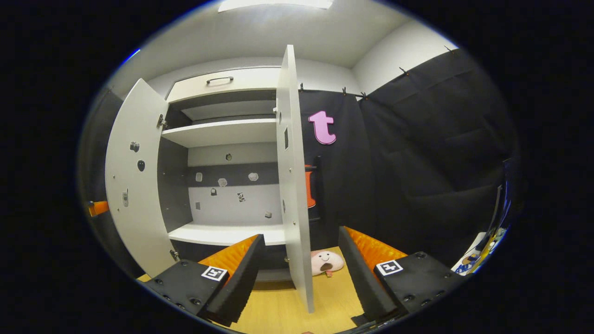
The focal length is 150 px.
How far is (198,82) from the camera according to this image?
16.55 inches

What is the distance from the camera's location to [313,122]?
970mm

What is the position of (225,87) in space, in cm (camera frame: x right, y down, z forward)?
(-27.9, -36.6, 44.3)

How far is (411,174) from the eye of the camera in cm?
71.3

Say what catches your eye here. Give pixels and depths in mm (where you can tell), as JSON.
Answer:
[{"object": "pink plush toy", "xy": [326, 262], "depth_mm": 585}, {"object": "shoe cabinet", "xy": [222, 180], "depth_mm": 688}, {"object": "wooden floor", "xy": [278, 308]}, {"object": "drawer", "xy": [222, 86], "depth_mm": 441}]

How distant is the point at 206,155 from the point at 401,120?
1202mm

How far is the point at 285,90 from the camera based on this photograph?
273 mm

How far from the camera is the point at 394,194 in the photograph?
81.5 cm

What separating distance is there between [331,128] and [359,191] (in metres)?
0.53

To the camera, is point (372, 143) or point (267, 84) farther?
point (372, 143)

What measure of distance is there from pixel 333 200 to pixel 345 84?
1.80 meters

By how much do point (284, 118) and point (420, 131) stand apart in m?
0.85

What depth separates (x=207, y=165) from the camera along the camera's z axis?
26.68 inches

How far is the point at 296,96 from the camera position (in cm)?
22.5

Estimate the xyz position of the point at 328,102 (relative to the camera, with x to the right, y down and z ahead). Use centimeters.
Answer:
(23.3, -58.8, 101.4)

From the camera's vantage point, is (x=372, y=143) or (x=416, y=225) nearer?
(x=416, y=225)

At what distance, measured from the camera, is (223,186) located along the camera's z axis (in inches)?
26.99

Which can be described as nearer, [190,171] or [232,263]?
[232,263]
